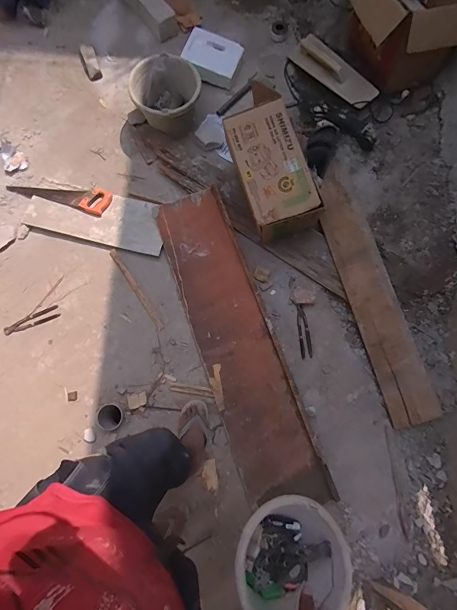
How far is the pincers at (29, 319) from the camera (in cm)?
142.6
